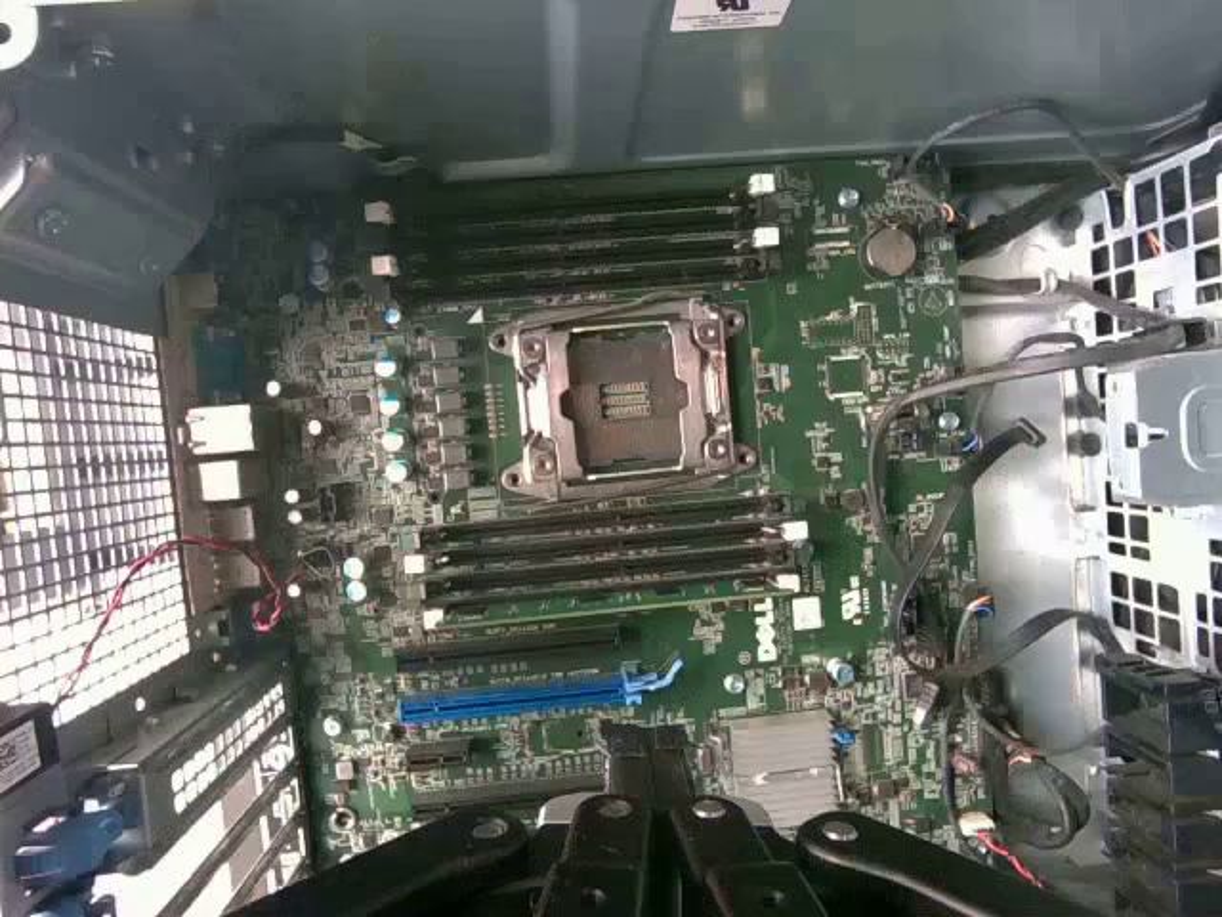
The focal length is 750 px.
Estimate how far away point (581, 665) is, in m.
0.31
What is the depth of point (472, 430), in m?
0.31
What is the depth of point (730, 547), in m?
0.31
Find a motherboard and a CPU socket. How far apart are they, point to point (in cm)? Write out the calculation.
Motherboard: at (569, 409), depth ≈ 30.5 cm
CPU socket: at (621, 383), depth ≈ 30.5 cm
Gap across the image ≈ 2.3 cm
Depth gap = 30.5 − 30.5 = 0.0 cm
Distance = √(gap across the image² + depth gap²) = √(2.3² + 0.0²) = 2.3 cm
